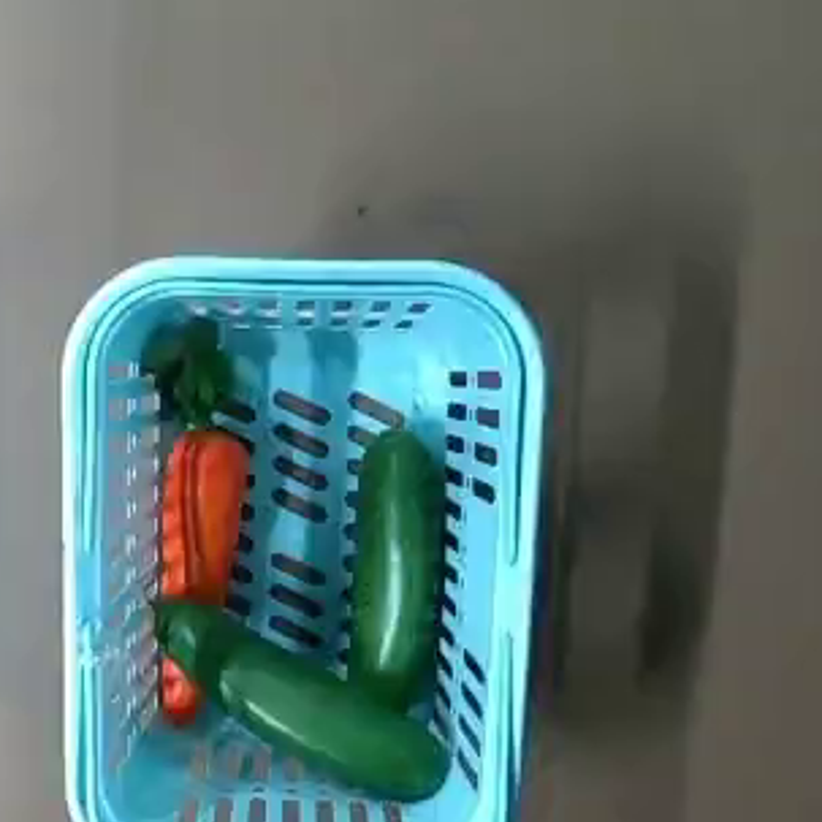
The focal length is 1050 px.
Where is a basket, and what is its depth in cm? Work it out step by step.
Pixel: (104, 788)
Edge pixels: (63, 579), (541, 579)
Span in the image = 541 - 63 = 478 px
Actual span ≈ 20.0 cm
Distance from the camera = focal length × actual span / span in the image = 1050 × 20.0 / 478 = 43.9 cm
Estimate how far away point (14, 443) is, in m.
0.589
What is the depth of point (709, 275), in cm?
56.1
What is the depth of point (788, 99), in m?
0.545
